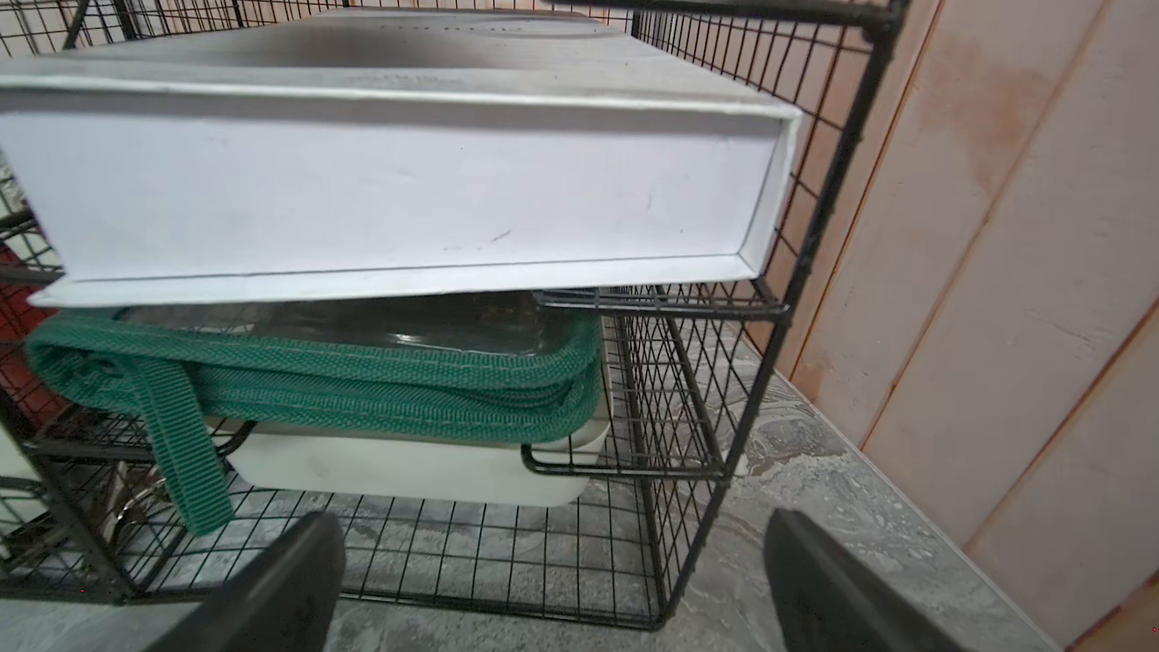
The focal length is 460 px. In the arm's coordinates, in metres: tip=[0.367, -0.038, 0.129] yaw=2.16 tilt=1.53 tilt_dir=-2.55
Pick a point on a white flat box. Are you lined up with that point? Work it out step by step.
White flat box: at (391, 188)
Spot straight below the gripper: below the picture
Offset right in the picture ≈ -0.040 m
Offset up in the picture ≈ 0.040 m
Picture right, in the arm's axes = (cos(yaw), sin(yaw)) = (cos(2.16), sin(2.16)) = (-0.556, 0.831)
Picture up, in the arm's axes = (-sin(yaw), cos(yaw)) = (-0.831, -0.556)
Move = offset right · picture right + offset up · picture up = -0.040 · (-0.556, 0.831) + 0.040 · (-0.831, -0.556) = (-0.011, -0.055) m
Goal = tip + move = (0.367, -0.038) + (-0.011, -0.055) = (0.356, -0.093) m
Distance to move = √((-0.011)² + (-0.055)²) = 0.056 m
Lined up (within 0.02 m)? 0.056 ≥ 0.02, so no
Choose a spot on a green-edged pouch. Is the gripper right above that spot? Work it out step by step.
Green-edged pouch: at (353, 379)
Spot straight below the gripper: below the picture
Offset right in the picture ≈ -0.068 m
Offset up in the picture ≈ 0.054 m
Picture right, in the arm's axes = (cos(yaw), sin(yaw)) = (cos(2.16), sin(2.16)) = (-0.556, 0.831)
Picture up, in the arm's axes = (-sin(yaw), cos(yaw)) = (-0.831, -0.556)
Move = offset right · picture right + offset up · picture up = -0.068 · (-0.556, 0.831) + 0.054 · (-0.831, -0.556) = (-0.007, -0.087) m
Goal = tip + move = (0.367, -0.038) + (-0.007, -0.087) = (0.360, -0.125) m
Distance to move = √((-0.007)² + (-0.087)²) = 0.087 m
Lined up (within 0.02 m)? 0.087 ≥ 0.02, so no
